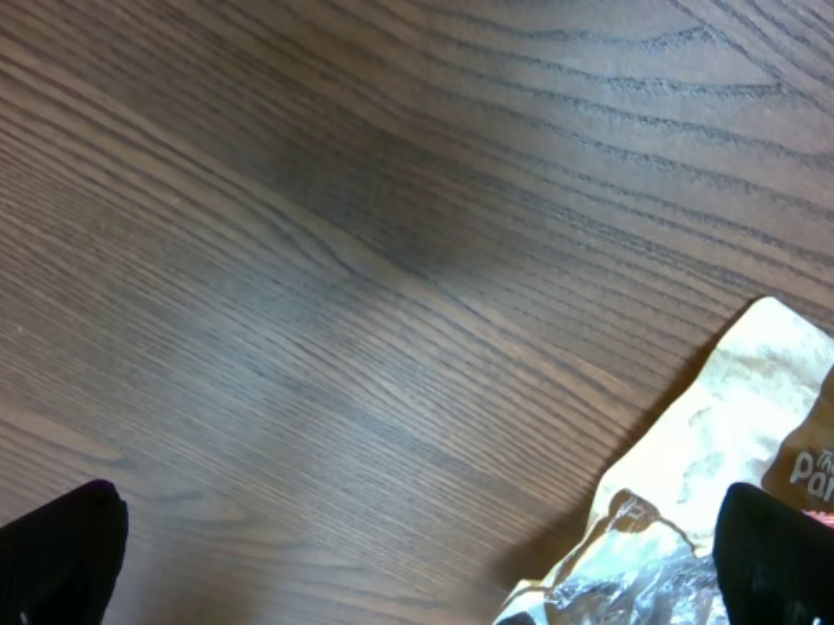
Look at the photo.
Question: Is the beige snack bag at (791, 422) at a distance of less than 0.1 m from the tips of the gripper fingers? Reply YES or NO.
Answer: NO

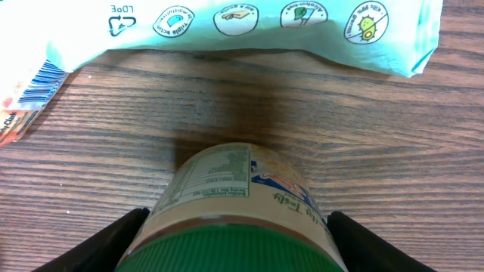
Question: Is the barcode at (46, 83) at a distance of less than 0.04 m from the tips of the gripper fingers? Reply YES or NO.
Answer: NO

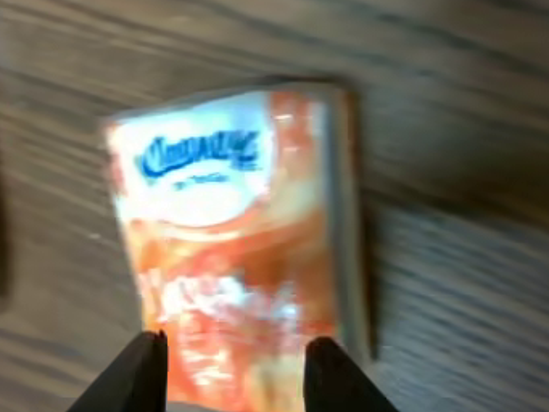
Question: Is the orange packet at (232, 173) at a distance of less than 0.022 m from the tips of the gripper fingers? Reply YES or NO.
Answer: NO

